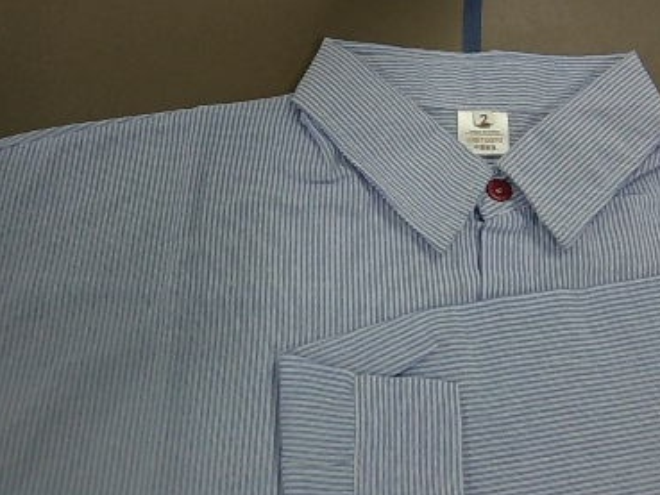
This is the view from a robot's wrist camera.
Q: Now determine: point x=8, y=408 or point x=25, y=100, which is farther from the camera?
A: Point x=25, y=100
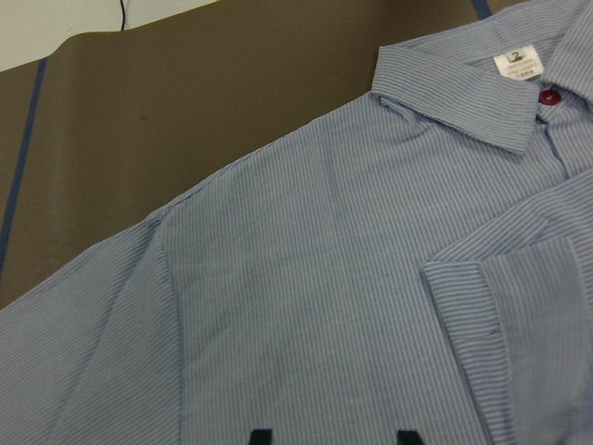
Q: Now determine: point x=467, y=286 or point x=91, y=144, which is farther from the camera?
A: Point x=91, y=144
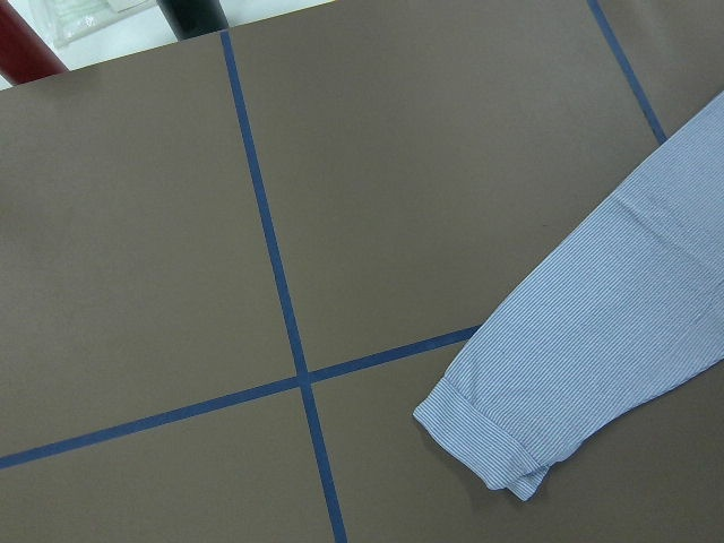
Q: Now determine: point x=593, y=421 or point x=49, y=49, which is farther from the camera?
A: Point x=49, y=49
